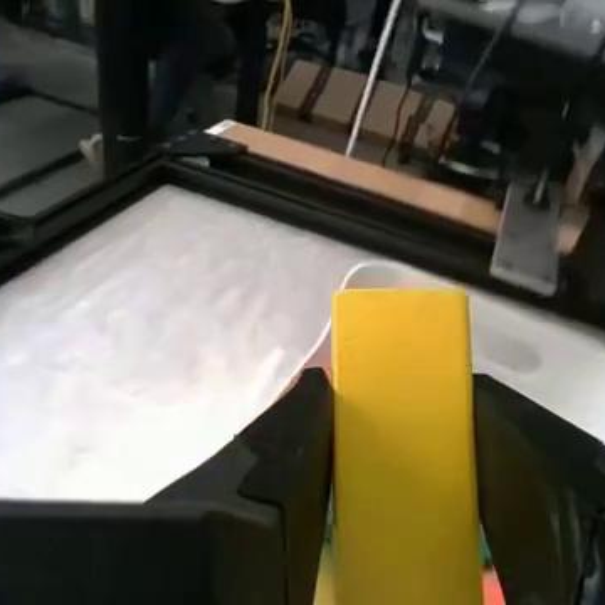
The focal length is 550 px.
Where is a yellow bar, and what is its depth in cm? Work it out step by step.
Pixel: (407, 526)
Endpoints: (335, 448), (473, 447)
Span in the image = sqrt((473 - 335)^2 + (448 - 447)^2) = 138 px
Actual span ≈ 2.4 cm
Depth = focal length * actual span / span in the image = 550 * 2.4 / 138 = 9.6 cm
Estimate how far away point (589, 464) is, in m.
0.07
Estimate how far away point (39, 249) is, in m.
0.34
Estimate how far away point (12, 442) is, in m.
0.24
